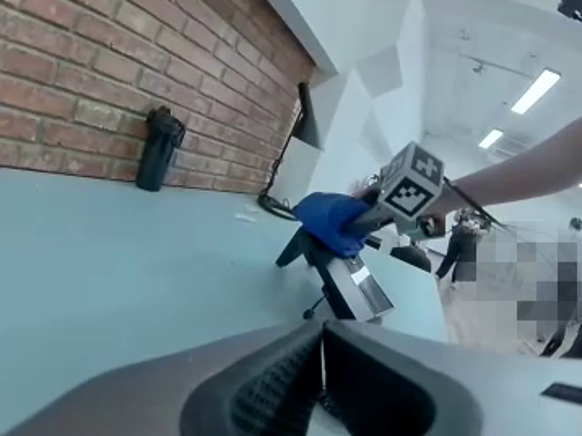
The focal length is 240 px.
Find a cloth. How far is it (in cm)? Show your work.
Location: (324, 213)
Endpoints: (319, 238), (351, 197)
Apparent size = sqrt((351 - 319)^2 + (238 - 197)^2) = 52 px
Physical size: about 9.1 cm
Distance = focal length * physical size / apparent size = 240 * 9.1 / 52 = 42.0 cm
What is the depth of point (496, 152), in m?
4.964
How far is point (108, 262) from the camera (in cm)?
24.7
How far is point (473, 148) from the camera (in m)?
5.145
